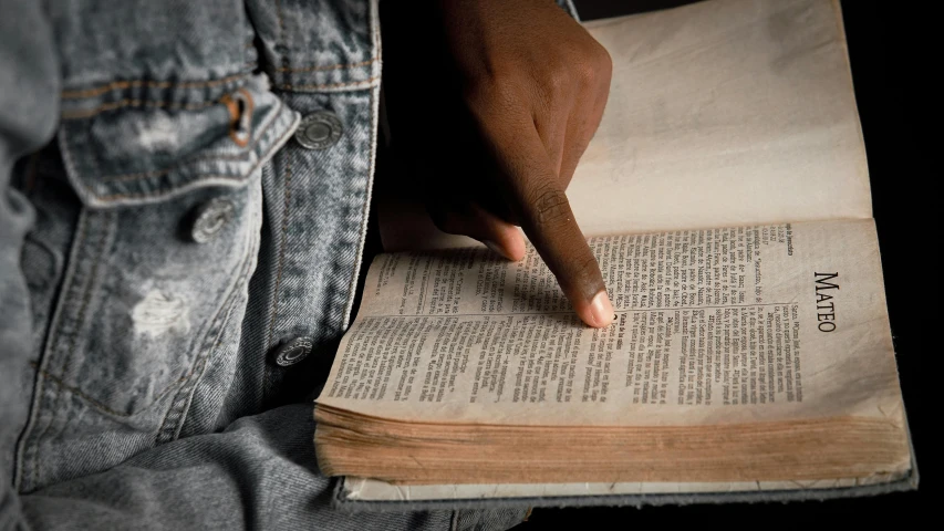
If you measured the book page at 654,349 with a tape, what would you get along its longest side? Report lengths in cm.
22.3 centimetres
